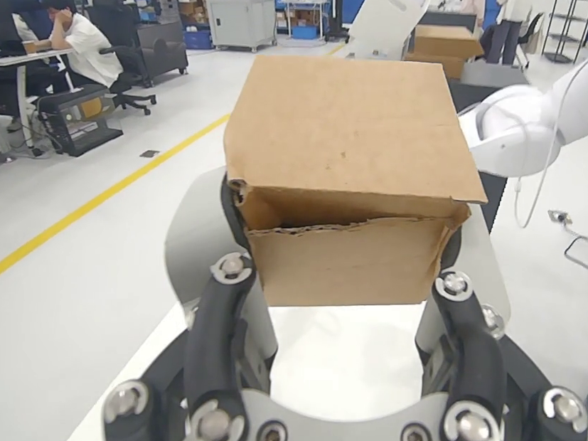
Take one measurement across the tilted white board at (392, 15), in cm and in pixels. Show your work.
Real size ≈ 20.0 cm
Edge pixels: (363, 1), (414, 26)
Apparent size = √((414 - 363)² + (26 - 1)²) = 57 px
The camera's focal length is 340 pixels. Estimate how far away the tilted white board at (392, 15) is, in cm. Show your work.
Distance from the camera = focal length · real size / apparent size = 340 · 20.0 / 57 = 119.3 cm
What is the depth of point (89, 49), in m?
2.711
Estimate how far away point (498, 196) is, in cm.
134.9
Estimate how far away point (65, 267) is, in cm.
162.7
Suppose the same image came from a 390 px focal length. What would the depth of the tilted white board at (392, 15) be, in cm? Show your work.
Distance from the camera = focal length · real size / apparent size = 390 · 20.0 / 57 = 136.8 cm
